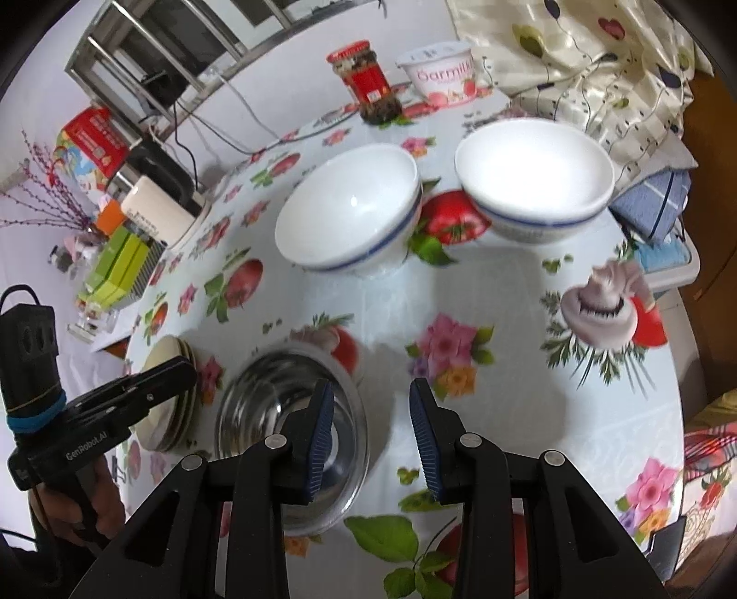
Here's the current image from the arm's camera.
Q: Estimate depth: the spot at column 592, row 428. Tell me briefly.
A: Depth: 114 mm.
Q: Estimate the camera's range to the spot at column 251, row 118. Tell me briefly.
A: The spot at column 251, row 118 sits about 555 mm away.
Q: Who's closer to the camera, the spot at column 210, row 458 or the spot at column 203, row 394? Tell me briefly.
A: The spot at column 210, row 458 is nearer the lens.
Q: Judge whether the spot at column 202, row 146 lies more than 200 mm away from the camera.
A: Yes.
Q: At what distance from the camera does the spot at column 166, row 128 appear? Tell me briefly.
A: That's 533 mm.
